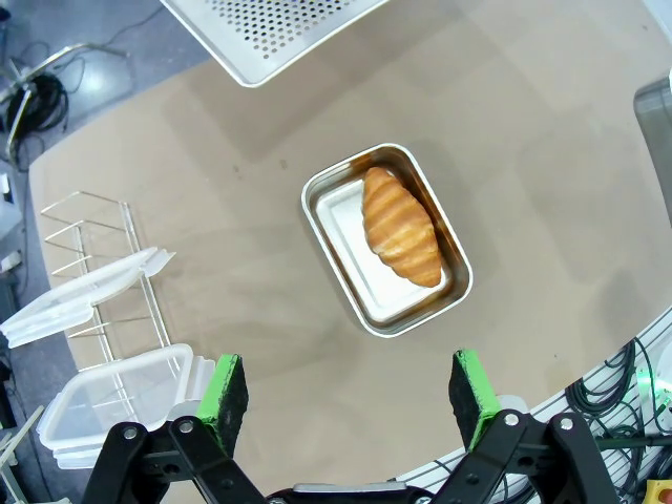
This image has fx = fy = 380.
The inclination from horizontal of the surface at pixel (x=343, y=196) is 4°.
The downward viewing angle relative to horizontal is 86°.
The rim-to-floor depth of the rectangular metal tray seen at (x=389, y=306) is 0.054 m.
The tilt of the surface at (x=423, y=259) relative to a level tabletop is 23°.
